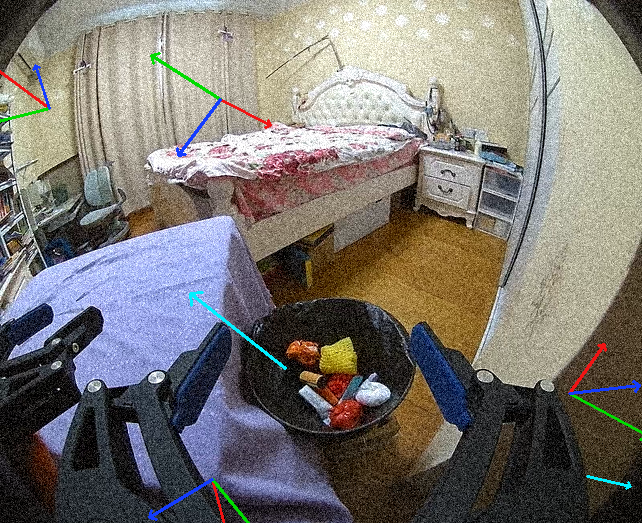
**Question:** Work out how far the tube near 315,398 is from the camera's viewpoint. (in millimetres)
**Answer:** 366

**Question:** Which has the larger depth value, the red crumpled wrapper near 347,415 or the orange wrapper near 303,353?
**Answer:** orange wrapper

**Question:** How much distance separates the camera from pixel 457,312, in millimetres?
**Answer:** 1030

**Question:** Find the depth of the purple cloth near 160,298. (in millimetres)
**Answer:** 299

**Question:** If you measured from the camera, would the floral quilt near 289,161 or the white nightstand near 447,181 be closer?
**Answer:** floral quilt

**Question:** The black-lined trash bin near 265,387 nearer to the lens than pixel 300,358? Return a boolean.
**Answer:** True

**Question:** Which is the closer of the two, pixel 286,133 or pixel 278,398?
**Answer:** pixel 278,398

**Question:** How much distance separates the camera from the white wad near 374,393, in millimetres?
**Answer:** 336

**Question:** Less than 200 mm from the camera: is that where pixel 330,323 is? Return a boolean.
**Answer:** False

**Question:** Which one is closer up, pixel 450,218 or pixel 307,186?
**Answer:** pixel 307,186

